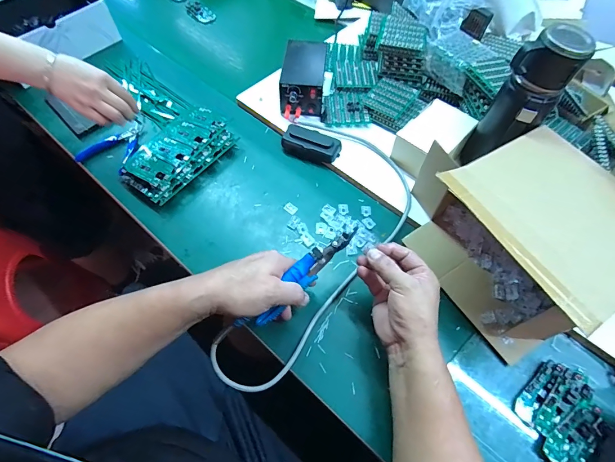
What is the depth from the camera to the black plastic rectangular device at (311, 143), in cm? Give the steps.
Edges: (282, 136), (339, 155)
Real span parallel to the image plane ≈ 11.0 cm
Apparent span = √((339 - 282)² + (155 - 136)²) = 60 px
Focal length ≈ 340 px
Depth = focal length × real span / apparent span = 340 × 11.0 / 60 = 62.3 cm
